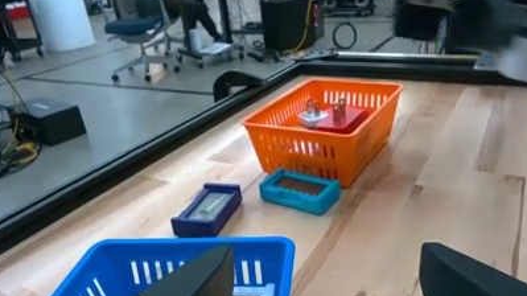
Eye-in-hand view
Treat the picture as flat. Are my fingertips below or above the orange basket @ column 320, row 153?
Below.
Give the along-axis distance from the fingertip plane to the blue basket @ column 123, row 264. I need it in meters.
0.113 m.
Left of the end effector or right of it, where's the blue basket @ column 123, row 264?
Left.
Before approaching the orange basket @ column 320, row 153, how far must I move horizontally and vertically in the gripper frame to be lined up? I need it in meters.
0.015 m to the right; 0.048 m down.
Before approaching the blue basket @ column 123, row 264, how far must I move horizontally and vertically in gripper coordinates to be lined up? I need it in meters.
0.104 m to the left; 0.069 m down.
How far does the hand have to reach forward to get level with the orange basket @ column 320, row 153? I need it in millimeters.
263 mm.
